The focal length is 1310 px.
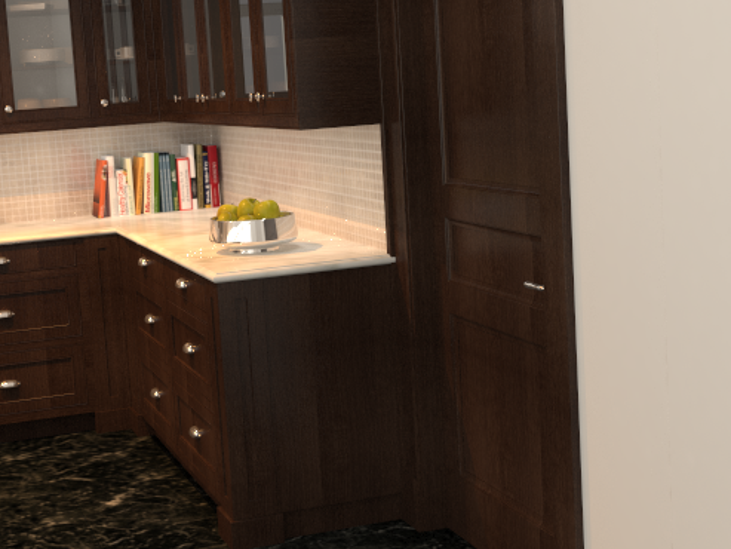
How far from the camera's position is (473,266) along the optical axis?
402cm

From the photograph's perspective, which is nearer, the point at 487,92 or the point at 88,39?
the point at 487,92

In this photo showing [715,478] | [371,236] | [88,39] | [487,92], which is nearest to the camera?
[715,478]

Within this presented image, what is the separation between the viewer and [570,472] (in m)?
3.36

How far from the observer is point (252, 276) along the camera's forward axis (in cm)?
416

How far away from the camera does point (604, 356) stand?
3.19 metres

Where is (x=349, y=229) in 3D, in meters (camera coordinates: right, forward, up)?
(-0.06, 4.72, 0.16)

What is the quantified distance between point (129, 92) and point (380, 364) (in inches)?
88.2

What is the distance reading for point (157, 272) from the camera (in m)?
5.01

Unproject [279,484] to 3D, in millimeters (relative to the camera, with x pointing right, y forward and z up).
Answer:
(-283, 4299, -686)

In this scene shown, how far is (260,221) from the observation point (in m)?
4.47

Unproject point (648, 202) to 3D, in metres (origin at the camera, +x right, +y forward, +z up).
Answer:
(0.62, 2.94, 0.16)

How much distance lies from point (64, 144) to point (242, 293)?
234cm

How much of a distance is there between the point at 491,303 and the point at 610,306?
0.78 meters

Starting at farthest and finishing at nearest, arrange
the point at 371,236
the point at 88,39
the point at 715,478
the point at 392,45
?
the point at 88,39
the point at 371,236
the point at 392,45
the point at 715,478

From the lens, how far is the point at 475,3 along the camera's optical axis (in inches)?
150

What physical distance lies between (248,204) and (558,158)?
1582 mm

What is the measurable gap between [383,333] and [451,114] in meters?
0.78

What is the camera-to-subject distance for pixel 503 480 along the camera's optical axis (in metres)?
3.99

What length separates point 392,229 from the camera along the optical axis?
4.31 metres

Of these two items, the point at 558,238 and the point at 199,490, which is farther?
the point at 199,490

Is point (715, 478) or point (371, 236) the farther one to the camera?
point (371, 236)

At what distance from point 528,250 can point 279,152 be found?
76.5 inches
